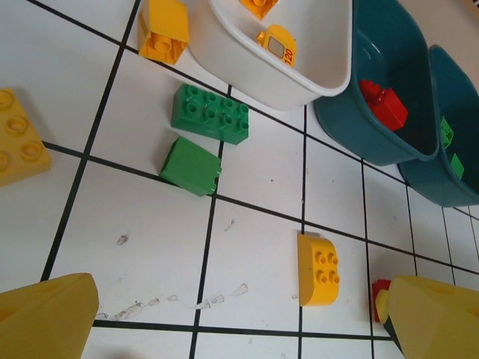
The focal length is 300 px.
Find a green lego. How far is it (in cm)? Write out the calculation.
Position in the image: (202, 112)
Edge pixels: (173, 103), (247, 124)
Apparent span = √((247 - 173)² + (124 - 103)²) = 77 px
Physical span ≈ 6.5 cm
Distance from the camera = focal length · physical span / apparent span = 300 · 6.5 / 77 = 25.3 cm
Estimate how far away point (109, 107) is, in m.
0.216
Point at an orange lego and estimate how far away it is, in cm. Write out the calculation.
Position in the image: (318, 261)
Edge pixels: (317, 237), (319, 305)
Apparent span = √((319 - 317)² + (305 - 237)²) = 68 px
Physical span ≈ 5.9 cm
Distance from the camera = focal length · physical span / apparent span = 300 · 5.9 / 68 = 26.0 cm
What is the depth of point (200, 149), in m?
0.231
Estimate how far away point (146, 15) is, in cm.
22.6
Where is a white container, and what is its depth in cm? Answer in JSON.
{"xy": [225, 29], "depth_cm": 22.0}
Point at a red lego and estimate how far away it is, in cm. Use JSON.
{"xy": [379, 284], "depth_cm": 32.1}
